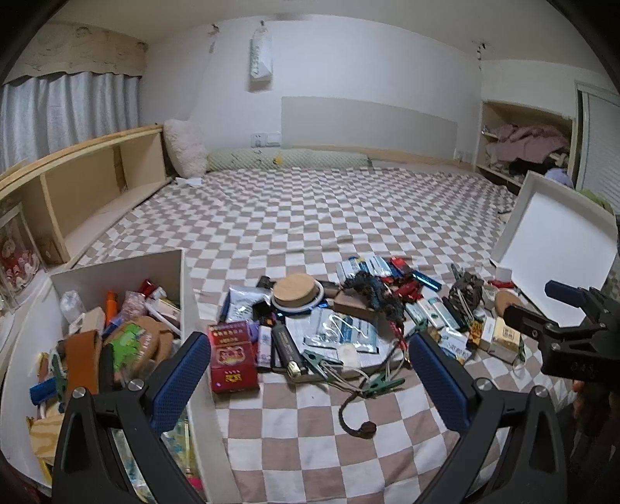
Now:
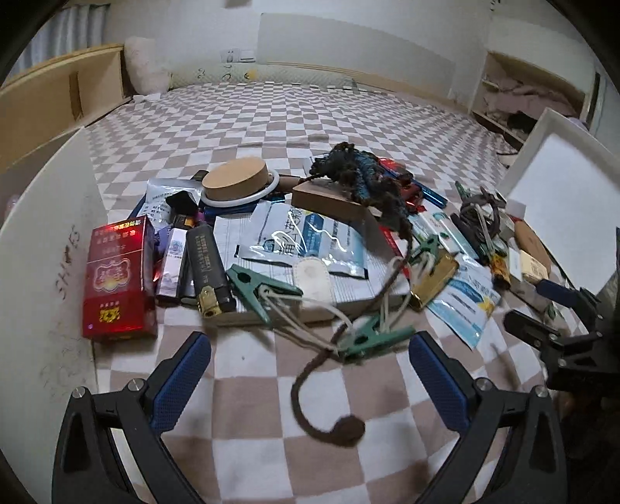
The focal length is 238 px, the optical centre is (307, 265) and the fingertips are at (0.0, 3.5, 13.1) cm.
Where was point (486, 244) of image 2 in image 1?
[467, 315]
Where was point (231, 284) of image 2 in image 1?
[304, 360]
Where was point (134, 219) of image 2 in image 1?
[238, 321]
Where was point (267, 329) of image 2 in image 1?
[324, 383]
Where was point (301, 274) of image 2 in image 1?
[341, 353]
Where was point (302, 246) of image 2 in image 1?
[341, 337]
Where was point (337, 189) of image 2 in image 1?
[359, 298]
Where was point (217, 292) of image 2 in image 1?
[298, 364]
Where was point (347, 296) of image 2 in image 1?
[367, 364]
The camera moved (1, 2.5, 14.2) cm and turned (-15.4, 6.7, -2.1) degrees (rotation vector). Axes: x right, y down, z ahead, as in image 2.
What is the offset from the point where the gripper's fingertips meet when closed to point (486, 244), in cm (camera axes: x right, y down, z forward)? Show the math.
Same point in image 1: (467, 315)
Lens distortion: large, but it has little effect on this depth
With the camera's turn undone = (467, 315) rotated by (15.4, -6.7, 2.1) degrees = (426, 254)
Parallax in x = 426 - 486 = -60 px
Pixels from centre = 426 - 307 = 119 px
Depth = (focal length * move right - pixels from centre * move ahead) / parallax = (238 * 1 - 119 * 14.2) / (-60) = (238 - 1689.8) / (-60) = -1451.8 / (-60) = 24.2 cm
Right of the camera ~ 23.0 cm
Down from the camera ~ -2.8 cm
Offset = (right, down, depth) - fingertips = (23.0, -2.8, 24.2) - (0.0, 3.5, 13.1) = (23.0, -6.3, 11.1) cm
Between the fingers? no
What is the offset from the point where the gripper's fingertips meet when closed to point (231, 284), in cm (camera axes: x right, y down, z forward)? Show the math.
Same point in image 1: (304, 360)
Lens distortion: small
With the camera's turn undone = (304, 360) rotated by (15.4, -6.7, 2.1) degrees = (275, 291)
Parallax in x = 275 - 231 = 44 px
Pixels from centre = 275 - 307 = -32 px
Depth = (focal length * move right - pixels from centre * move ahead) / parallax = (238 * 1 - (-32) * 14.2) / 44 = (238 - (-454.4)) / 44 = 692.4 / 44 = 15.7 cm
Right of the camera ~ -5.2 cm
Down from the camera ~ 1.3 cm
Offset = (right, down, depth) - fingertips = (-5.2, 1.3, 15.7) - (0.0, 3.5, 13.1) = (-5.2, -2.2, 2.6) cm
Between the fingers? no
